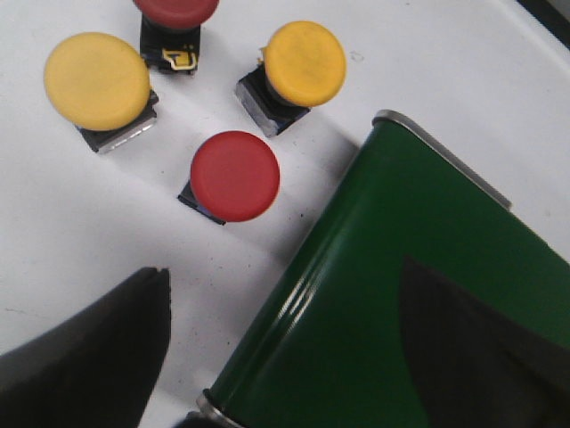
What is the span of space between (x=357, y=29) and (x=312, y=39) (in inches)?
4.12

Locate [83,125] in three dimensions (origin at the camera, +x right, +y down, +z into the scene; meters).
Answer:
(-0.078, -0.027, 0.170)

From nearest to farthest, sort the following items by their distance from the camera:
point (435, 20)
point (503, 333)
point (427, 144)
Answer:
point (503, 333), point (427, 144), point (435, 20)

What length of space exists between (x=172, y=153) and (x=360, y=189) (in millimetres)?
111

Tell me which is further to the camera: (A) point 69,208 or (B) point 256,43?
(B) point 256,43

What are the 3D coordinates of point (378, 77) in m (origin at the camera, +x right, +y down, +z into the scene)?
(0.061, -0.078, 0.291)

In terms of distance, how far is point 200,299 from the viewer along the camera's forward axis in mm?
251

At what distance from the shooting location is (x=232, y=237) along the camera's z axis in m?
0.258

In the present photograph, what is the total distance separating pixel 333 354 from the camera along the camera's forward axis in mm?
199

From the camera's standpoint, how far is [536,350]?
74mm

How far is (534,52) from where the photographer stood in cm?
33.0

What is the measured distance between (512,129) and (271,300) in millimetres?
229

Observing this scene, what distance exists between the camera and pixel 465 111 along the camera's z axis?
30.9 centimetres

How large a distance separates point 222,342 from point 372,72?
0.194 m

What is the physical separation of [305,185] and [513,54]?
19.0 cm

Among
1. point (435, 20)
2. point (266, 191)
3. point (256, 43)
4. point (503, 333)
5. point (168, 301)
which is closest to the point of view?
point (503, 333)

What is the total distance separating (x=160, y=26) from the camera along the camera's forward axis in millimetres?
193

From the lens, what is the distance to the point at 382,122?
8.63 inches

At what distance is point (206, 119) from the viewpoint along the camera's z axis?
257 mm

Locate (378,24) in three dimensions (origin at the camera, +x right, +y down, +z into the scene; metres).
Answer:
(0.062, -0.113, 0.293)

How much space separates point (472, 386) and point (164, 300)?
73mm

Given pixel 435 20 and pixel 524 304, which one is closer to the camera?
pixel 524 304

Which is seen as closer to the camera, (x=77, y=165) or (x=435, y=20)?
(x=77, y=165)
